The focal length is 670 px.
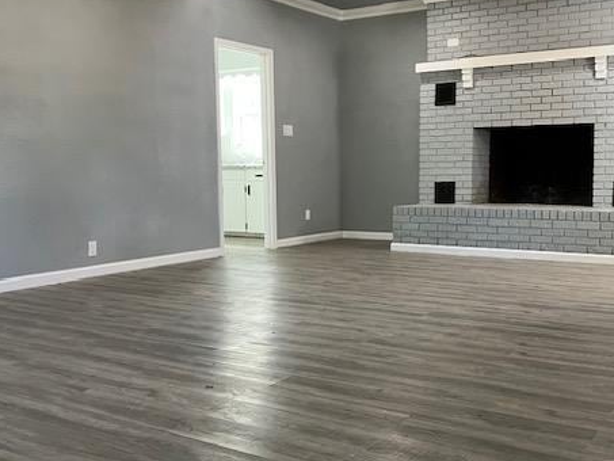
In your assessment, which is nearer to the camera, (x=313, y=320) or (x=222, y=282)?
(x=313, y=320)

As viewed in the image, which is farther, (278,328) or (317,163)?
(317,163)

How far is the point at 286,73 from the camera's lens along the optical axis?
7.56 meters

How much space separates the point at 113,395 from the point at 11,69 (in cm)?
324

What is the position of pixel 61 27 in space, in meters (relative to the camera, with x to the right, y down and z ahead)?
(-1.89, -1.57, 5.32)

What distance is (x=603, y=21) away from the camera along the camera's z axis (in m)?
6.22

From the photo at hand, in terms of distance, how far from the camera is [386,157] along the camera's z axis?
26.5 ft

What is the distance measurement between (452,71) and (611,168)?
76.3 inches

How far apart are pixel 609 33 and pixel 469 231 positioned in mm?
2275

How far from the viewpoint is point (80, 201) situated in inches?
216

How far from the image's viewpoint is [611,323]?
143 inches

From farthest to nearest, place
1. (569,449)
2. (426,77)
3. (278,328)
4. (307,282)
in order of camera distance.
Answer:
(426,77) → (307,282) → (278,328) → (569,449)

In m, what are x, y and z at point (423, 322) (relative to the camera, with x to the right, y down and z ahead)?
(0.65, 0.51, 3.75)

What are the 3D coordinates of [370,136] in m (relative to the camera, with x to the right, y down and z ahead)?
(0.78, -1.14, 8.16)

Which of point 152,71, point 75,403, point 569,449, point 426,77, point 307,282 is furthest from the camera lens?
point 426,77

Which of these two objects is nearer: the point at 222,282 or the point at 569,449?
the point at 569,449

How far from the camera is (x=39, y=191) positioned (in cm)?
519

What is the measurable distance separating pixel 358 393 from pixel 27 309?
2.61 meters

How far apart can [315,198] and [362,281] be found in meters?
3.03

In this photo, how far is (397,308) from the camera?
414cm

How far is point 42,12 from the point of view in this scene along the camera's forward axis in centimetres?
517

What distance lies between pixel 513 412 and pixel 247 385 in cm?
103

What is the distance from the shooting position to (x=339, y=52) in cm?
829
